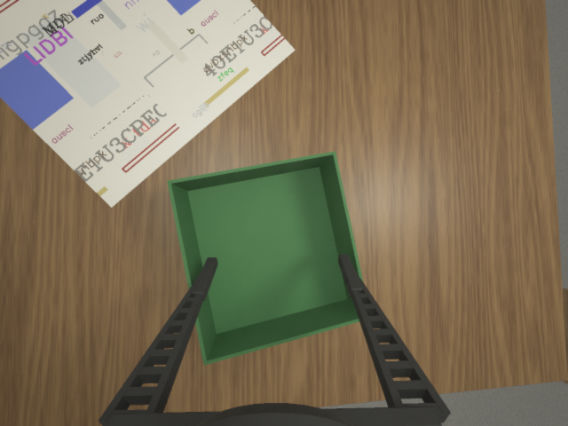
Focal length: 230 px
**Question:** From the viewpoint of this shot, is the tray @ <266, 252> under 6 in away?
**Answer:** No.

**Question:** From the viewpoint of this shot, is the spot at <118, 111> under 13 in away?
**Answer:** Yes.

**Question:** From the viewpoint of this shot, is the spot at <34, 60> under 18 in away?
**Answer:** Yes.

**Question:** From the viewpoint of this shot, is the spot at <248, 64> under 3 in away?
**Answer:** No.

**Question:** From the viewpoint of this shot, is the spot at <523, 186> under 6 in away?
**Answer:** No.

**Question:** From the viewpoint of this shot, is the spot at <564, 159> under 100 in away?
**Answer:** Yes.

